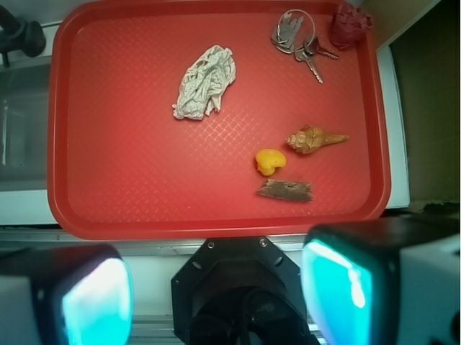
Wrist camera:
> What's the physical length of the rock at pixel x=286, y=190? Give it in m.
Approx. 0.062 meters
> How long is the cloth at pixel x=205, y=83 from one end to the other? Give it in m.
Approx. 0.088 meters
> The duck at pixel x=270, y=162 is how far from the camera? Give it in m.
Approx. 0.264 meters
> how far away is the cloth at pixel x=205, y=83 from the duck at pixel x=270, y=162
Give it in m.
Approx. 0.115 meters
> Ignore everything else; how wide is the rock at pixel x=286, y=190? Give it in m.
Approx. 0.022 meters
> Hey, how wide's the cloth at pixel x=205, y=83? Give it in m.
Approx. 0.048 meters
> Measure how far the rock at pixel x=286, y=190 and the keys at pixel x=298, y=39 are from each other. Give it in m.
Approx. 0.198 meters
